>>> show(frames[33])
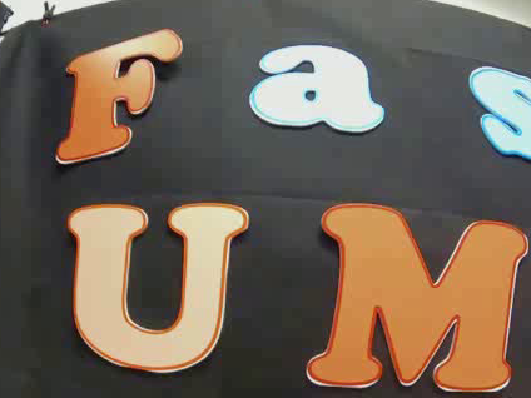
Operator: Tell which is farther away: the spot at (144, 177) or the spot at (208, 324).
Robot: spot at (144, 177)
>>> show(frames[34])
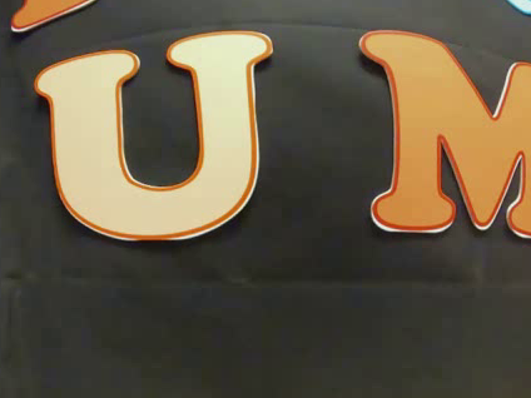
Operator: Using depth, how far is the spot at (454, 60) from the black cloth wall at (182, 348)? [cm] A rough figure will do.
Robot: 61
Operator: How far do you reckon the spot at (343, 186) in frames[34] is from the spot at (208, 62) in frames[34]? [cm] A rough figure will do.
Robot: 25
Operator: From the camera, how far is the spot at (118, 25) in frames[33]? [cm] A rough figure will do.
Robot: 88
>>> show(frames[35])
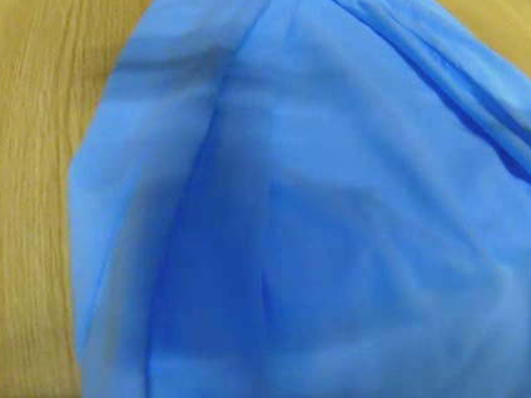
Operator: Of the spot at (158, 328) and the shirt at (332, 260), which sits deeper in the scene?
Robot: shirt at (332, 260)
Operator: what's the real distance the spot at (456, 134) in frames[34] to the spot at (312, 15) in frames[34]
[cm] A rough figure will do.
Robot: 26
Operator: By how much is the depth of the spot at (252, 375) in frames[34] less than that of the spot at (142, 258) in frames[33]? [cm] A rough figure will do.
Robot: 15
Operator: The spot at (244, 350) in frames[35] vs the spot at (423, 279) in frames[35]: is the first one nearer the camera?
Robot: yes
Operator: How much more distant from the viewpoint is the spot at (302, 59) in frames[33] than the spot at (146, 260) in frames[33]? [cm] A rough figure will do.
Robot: 14
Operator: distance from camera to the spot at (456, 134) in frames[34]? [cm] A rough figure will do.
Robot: 50
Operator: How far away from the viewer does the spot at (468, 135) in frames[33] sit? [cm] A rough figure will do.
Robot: 73
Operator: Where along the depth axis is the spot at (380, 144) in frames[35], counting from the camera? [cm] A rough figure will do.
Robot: 18
